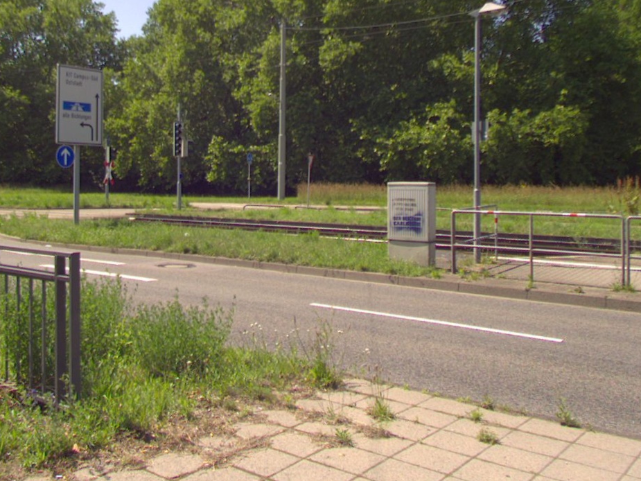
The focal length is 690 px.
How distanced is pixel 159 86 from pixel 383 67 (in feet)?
65.7

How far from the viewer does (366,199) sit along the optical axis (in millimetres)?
39468

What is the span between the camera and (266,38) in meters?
49.8

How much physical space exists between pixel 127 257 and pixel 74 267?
247 cm

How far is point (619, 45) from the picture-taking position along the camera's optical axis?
47.5 meters

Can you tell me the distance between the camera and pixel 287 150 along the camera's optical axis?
4796 cm

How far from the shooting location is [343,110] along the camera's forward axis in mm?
48868

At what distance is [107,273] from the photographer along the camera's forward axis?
468 inches

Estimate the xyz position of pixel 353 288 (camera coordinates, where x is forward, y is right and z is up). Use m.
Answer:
(11.17, 0.48, -0.72)

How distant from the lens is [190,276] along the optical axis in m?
11.7

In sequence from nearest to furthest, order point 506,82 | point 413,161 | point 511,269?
point 511,269 < point 413,161 < point 506,82

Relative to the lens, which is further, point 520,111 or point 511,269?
point 520,111

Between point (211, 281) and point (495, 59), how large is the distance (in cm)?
3908

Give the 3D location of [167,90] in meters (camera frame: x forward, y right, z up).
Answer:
(51.93, -11.87, 11.25)

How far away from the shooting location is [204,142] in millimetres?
52721

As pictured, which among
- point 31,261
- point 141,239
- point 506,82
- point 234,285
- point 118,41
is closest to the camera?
point 234,285

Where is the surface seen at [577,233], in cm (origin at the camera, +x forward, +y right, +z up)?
(1958, 666, 24)

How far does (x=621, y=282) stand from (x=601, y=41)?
42474mm

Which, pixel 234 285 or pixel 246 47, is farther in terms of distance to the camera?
pixel 246 47

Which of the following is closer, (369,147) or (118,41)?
(369,147)

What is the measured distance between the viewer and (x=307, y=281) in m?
12.0

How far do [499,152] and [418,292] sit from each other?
117 feet

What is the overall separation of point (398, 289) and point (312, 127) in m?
36.1
